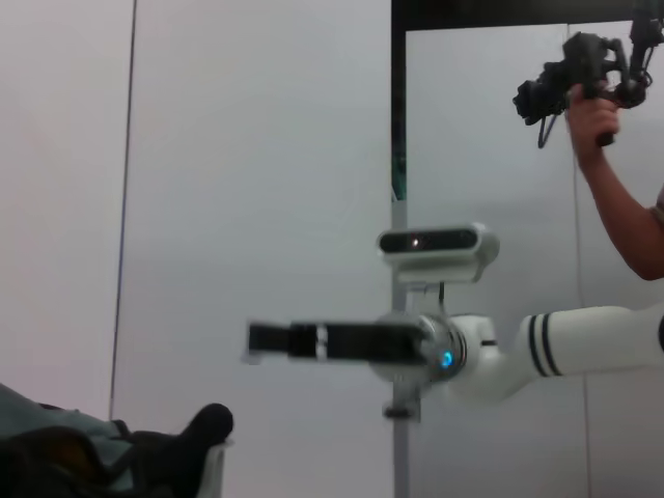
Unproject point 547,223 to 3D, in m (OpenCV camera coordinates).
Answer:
(0.532, -0.068, 1.522)

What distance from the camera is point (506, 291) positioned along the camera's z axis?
4.938ft

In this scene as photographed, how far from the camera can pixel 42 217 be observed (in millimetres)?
767

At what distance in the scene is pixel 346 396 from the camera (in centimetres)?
92.0

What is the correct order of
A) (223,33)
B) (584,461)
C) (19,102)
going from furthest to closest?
(584,461), (223,33), (19,102)

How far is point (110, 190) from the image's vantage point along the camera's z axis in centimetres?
92.4

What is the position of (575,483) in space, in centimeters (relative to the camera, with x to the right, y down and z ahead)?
(54.7, 50.9, 139.6)

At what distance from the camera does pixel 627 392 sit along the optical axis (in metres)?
1.420

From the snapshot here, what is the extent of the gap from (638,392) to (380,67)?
0.964 meters

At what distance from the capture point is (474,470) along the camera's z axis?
143.0cm

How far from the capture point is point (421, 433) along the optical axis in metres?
1.463

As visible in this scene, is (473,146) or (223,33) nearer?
(223,33)

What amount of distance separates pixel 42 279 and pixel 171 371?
0.802 ft

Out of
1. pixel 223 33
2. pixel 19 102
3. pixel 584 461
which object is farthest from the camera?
pixel 584 461

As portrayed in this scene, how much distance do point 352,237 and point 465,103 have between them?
0.803 m

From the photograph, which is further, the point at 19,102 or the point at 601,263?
the point at 601,263

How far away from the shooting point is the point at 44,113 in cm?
77.0

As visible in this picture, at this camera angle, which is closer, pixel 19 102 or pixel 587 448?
pixel 19 102

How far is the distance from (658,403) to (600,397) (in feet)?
0.404

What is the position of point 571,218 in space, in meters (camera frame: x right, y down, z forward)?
(0.587, -0.080, 1.519)

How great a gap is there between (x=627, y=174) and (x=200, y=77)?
3.377 feet

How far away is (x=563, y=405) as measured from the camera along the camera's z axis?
143.4cm

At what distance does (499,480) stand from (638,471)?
0.975 feet
